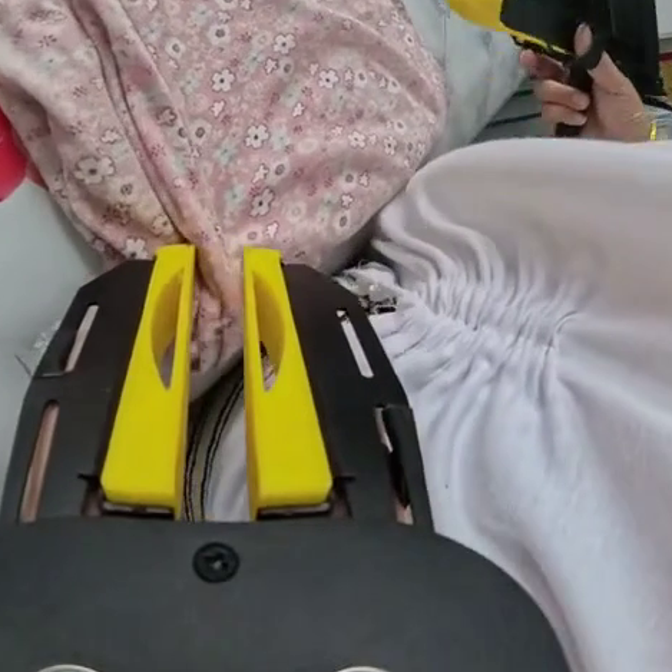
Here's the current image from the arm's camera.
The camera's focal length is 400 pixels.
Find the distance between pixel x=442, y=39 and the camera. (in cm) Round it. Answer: Around 34 cm.
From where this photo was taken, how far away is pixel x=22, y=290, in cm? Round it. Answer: Around 13 cm.
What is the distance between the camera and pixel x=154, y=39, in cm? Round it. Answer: Around 13 cm.
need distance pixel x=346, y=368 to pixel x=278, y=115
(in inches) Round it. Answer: Around 6 in.
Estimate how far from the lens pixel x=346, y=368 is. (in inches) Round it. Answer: Around 4 in.
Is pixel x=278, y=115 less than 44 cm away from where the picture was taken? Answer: Yep.
